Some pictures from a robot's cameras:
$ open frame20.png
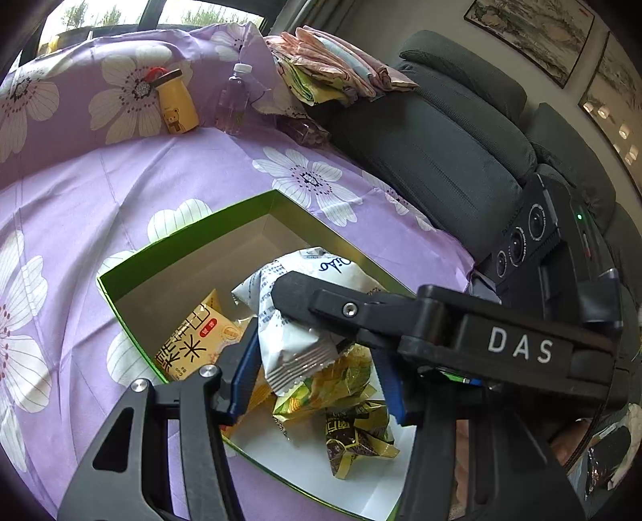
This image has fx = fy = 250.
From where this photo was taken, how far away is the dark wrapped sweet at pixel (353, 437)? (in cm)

Depth: 13.9 cm.

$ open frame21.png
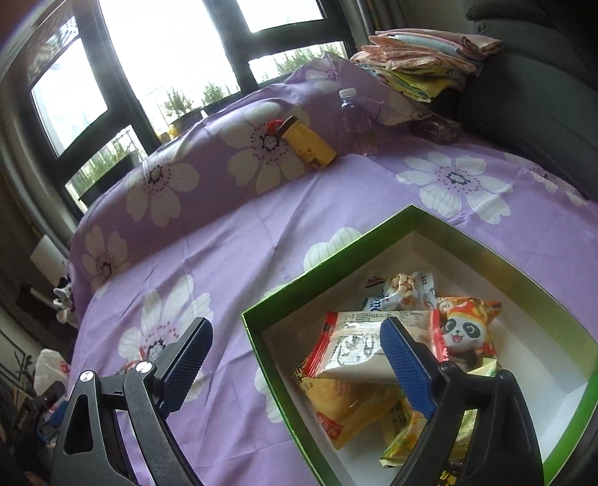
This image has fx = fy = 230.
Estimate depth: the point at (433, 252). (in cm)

Close to 21.7 cm.

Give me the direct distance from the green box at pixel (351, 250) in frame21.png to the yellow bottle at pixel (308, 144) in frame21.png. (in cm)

Roughly 35.5 cm.

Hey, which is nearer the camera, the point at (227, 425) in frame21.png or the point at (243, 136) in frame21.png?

Going with the point at (227, 425) in frame21.png.

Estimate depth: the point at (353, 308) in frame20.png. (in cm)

Close to 8.2 cm.

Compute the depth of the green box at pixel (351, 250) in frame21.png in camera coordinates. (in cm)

About 20.8 cm.

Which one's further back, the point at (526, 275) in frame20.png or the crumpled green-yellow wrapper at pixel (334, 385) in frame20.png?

The crumpled green-yellow wrapper at pixel (334, 385) in frame20.png, I'd say.

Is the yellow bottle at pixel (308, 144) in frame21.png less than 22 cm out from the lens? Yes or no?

no

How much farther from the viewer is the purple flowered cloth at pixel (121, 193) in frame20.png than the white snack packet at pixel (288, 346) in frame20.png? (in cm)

The purple flowered cloth at pixel (121, 193) in frame20.png is farther by 13.1 cm.

